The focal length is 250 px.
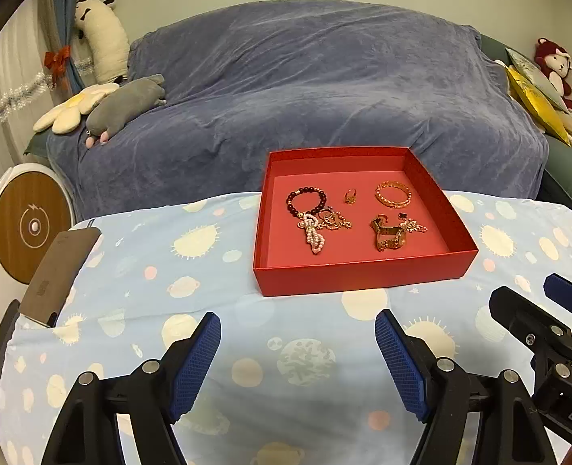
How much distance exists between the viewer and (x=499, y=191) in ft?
2.31

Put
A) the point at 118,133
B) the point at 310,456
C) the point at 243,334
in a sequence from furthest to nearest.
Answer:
1. the point at 118,133
2. the point at 243,334
3. the point at 310,456

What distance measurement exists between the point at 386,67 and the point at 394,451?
1.24m

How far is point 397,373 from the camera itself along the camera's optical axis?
0.08 meters

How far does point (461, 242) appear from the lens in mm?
242

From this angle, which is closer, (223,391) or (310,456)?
(310,456)

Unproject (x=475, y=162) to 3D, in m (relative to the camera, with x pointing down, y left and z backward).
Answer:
(-0.267, -0.672, -0.683)

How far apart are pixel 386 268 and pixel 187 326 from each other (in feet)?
0.70

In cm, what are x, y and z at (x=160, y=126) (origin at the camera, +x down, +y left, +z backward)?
(-38.6, 45.3, -76.0)

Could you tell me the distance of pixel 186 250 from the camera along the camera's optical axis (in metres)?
0.32

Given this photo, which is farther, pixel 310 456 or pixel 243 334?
pixel 243 334

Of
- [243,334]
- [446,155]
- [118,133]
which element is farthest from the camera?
[118,133]

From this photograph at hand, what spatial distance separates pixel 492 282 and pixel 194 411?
36.6 centimetres

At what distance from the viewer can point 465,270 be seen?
0.23 metres

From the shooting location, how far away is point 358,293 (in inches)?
9.83

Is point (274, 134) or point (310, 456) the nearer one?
point (310, 456)

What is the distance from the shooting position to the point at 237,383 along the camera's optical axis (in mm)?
194

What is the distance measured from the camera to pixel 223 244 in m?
0.32

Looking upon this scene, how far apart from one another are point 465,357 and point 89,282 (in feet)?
1.65

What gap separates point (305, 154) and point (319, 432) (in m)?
0.38

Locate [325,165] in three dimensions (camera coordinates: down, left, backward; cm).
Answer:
(-11.4, -6.5, -40.9)

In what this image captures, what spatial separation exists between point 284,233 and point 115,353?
266 millimetres

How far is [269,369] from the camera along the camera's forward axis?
0.662ft
